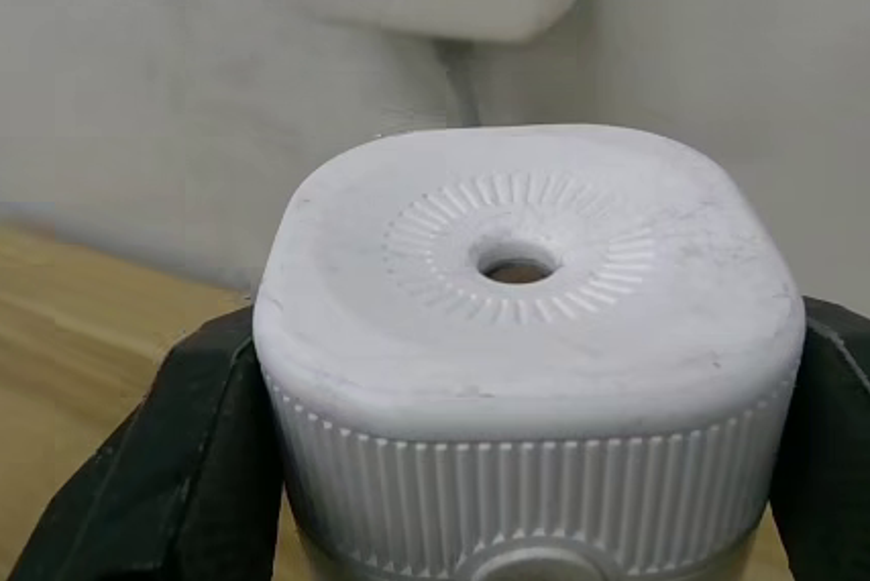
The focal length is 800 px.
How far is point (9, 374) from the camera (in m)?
0.472
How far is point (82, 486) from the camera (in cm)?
6.4
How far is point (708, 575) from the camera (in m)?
0.079
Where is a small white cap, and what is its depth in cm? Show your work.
Position in the image: (530, 467)
Edges: (276, 407), (789, 392)
Size in the image = sqrt((789 - 276)^2 + (407 - 392)^2) = 513 px
Actual size: about 4.7 cm
Distance from the camera = focal length * actual size / size in the image = 800 * 4.7 / 513 = 7.3 cm
